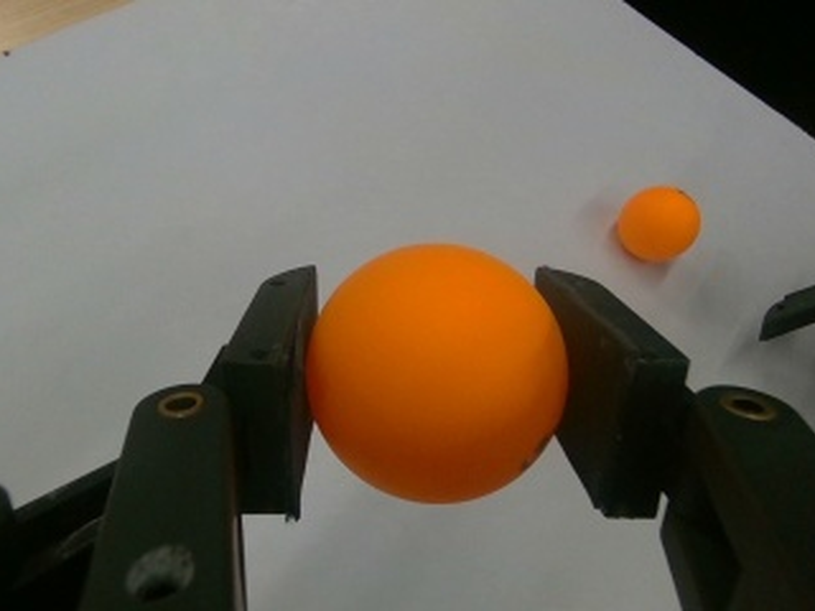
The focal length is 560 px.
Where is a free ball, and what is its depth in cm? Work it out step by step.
Pixel: (660, 225)
Endpoints: (658, 187), (658, 263)
Apparent size = 263 - 187 = 76 px
True size ~ 4.0 cm
Distance = focal length * true size / apparent size = 560 * 4.0 / 76 = 29.5 cm
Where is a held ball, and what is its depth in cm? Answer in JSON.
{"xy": [439, 372], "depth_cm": 7.7}
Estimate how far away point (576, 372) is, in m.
0.087
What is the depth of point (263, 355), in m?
0.077
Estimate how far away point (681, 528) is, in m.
0.072
